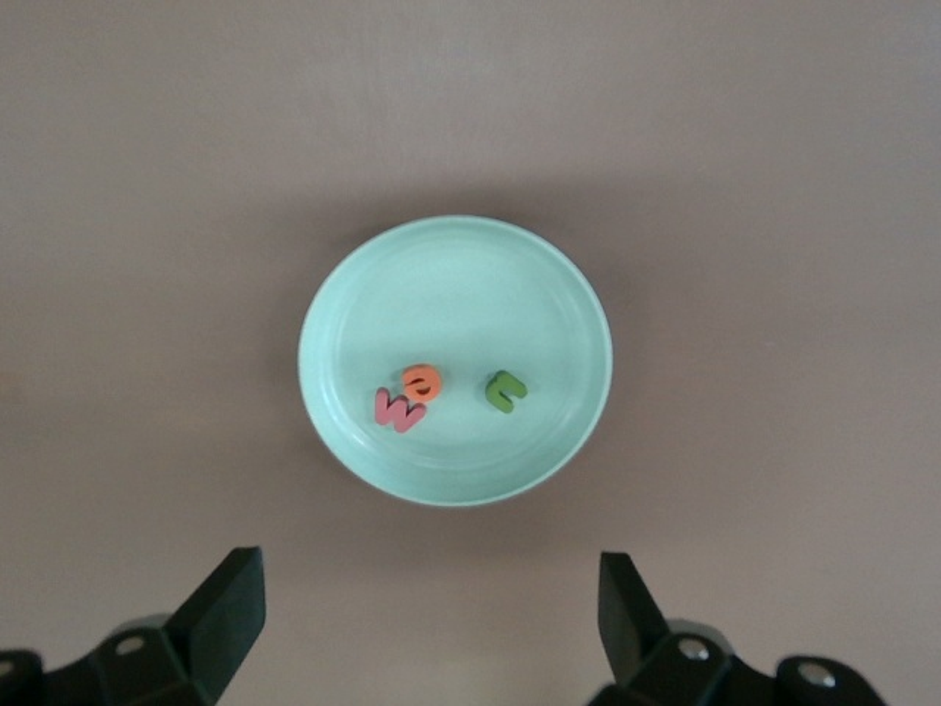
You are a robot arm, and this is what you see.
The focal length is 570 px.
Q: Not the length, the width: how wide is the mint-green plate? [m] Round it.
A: Around 0.20 m, I'd say.
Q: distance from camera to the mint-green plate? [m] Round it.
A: Approximately 0.37 m.
